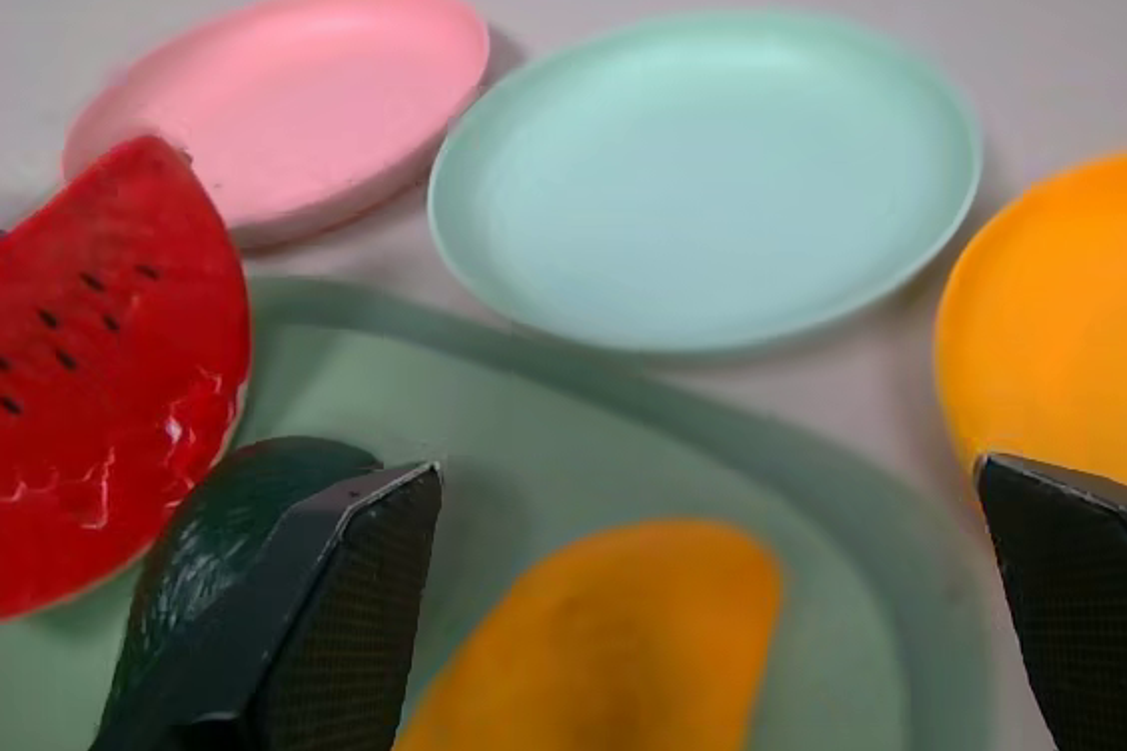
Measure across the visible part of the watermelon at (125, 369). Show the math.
Real span ~ 12.2 cm
Edges: (125, 142), (125, 564)
Apparent span = 564 - 142 = 422 px
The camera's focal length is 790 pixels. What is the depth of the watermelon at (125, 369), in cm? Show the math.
Depth = focal length * real span / apparent span = 790 * 12.2 / 422 = 22.8 cm
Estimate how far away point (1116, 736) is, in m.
0.073
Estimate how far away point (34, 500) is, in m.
0.209
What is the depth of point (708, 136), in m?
0.308
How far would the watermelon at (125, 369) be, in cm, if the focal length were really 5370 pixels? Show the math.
Depth = focal length * real span / apparent span = 5370 * 12.2 / 422 = 155.2 cm
